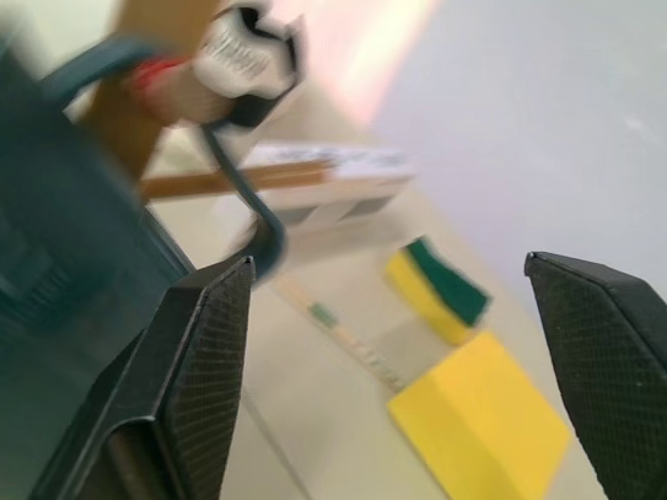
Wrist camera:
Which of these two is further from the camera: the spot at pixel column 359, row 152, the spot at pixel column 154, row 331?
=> The spot at pixel column 359, row 152
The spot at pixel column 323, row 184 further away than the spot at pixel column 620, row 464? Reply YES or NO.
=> YES
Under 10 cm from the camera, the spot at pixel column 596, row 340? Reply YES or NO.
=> YES
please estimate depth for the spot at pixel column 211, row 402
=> About 7.2 cm
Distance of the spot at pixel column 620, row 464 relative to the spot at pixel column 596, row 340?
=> About 1.8 cm
